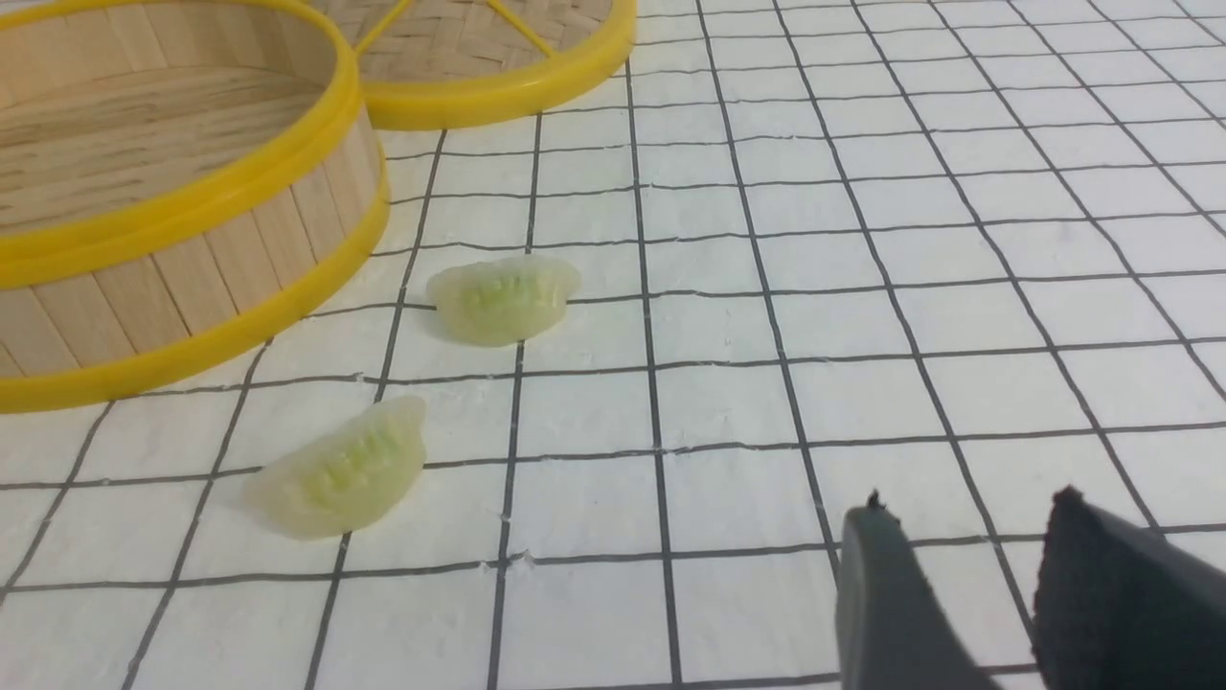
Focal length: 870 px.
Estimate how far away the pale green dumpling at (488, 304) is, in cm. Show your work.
Real size ~ 5.2 cm
Opposite edges: (438, 312), (577, 290)
Size in pixels = sqrt((577 - 438)**2 + (312 - 290)**2) = 141 px
Distance = focal length * real size / size in pixels = 870 * 5.2 / 141 = 32.1 cm
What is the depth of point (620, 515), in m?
0.262
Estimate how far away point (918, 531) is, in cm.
25.1
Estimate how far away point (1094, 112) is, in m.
0.415
